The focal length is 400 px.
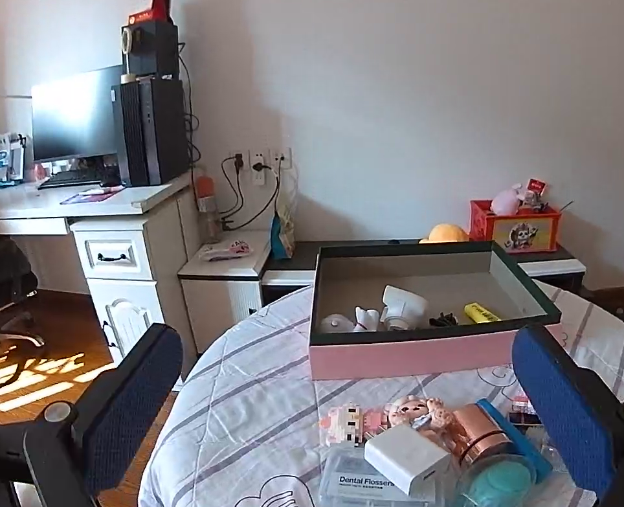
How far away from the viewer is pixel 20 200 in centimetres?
131.7

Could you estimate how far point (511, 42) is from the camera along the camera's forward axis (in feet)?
4.243

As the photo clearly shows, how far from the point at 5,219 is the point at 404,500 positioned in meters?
1.564

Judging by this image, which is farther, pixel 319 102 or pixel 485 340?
pixel 319 102

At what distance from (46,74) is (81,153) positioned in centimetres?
55.8

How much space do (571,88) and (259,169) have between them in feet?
4.532

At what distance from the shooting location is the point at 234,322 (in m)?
1.409

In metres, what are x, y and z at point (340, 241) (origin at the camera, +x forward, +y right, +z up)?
(1.657, 0.119, 0.051)

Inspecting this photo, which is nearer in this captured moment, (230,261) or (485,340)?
(485,340)

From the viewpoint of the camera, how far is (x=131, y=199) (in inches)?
45.38

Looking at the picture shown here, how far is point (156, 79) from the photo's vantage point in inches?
46.91

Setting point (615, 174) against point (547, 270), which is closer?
point (547, 270)

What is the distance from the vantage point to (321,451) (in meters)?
0.317

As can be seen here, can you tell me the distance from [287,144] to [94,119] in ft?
2.716

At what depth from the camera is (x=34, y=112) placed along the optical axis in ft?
4.650

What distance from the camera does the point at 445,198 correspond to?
5.092ft

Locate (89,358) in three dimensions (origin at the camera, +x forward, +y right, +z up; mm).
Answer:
(1544, -998, -488)

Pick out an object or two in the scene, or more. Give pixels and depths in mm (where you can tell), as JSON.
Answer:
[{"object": "striped quilted cloth", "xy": [250, 439], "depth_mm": 333}, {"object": "white plug adapter", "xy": [404, 304], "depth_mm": 454}, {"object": "yellow highlighter", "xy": [481, 313]}, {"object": "dental floss box", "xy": [373, 495], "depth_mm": 241}, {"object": "pink box", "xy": [419, 355], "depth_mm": 397}, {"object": "copper-capped teal jar", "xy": [490, 472], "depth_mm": 247}]
